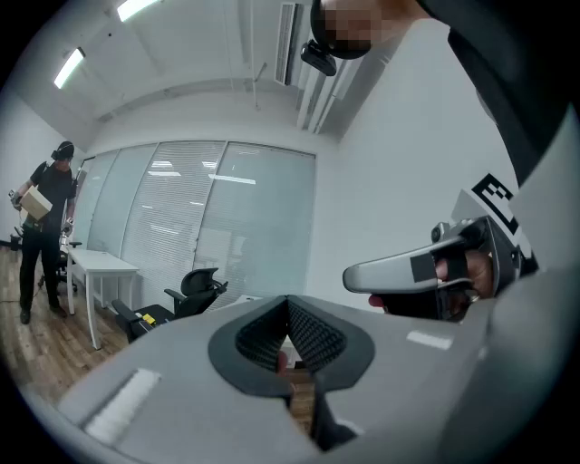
**Is it pixel (307, 159) or pixel (312, 245) that's farther from the camera? Format: JSON**
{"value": "pixel (307, 159)"}

**Compare pixel (189, 219) with pixel (347, 120): which one is closer to the camera? Format: JSON**
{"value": "pixel (189, 219)"}

**What's the camera depth reading for pixel (249, 176), in meters? Format: JSON**
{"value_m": 1.35}

**Has pixel (233, 207) got more than 0.6 m of space between it and the camera? Format: JSON**
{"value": true}

